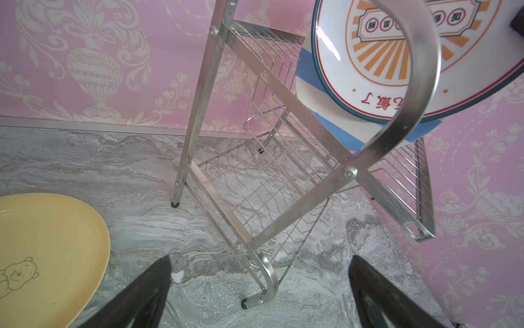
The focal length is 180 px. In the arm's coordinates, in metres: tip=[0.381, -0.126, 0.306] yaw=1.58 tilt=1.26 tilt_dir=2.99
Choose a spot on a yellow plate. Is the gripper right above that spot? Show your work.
Yellow plate: at (55, 247)
Going straight down, the gripper lands at: (172, 321)
Gap right in the picture ≈ -0.186 m
Gap up in the picture ≈ 0.073 m
Picture right, in the arm's axes = (cos(yaw), sin(yaw)) = (cos(1.58), sin(1.58)) = (-0.009, 1.000)
Picture up, in the arm's axes = (-sin(yaw), cos(yaw)) = (-1.000, -0.009)
Move = gap right × picture right + gap up × picture up = -0.186 × (-0.009, 1.000) + 0.073 × (-1.000, -0.009) = (-0.071, -0.187) m
Target = tip + move = (0.381, -0.126) + (-0.071, -0.187) = (0.310, -0.313) m
Distance to move = √((-0.071)² + (-0.187)²) = 0.200 m
Lined up (within 0.02 m)? 0.200 ≥ 0.02, so no
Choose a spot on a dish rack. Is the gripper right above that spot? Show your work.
Dish rack: at (262, 188)
Going straight down, the gripper lands at: (172, 321)
Gap right in the picture ≈ 0.162 m
Gap up in the picture ≈ 0.283 m
Picture right, in the arm's axes = (cos(yaw), sin(yaw)) = (cos(1.58), sin(1.58)) = (-0.009, 1.000)
Picture up, in the arm's axes = (-sin(yaw), cos(yaw)) = (-1.000, -0.009)
Move = gap right × picture right + gap up × picture up = 0.162 × (-0.009, 1.000) + 0.283 × (-1.000, -0.009) = (-0.284, 0.159) m
Target = tip + move = (0.381, -0.126) + (-0.284, 0.159) = (0.097, 0.033) m
Distance to move = √((-0.284)² + 0.159²) = 0.325 m
Lined up (within 0.02 m)? 0.325 ≥ 0.02, so no
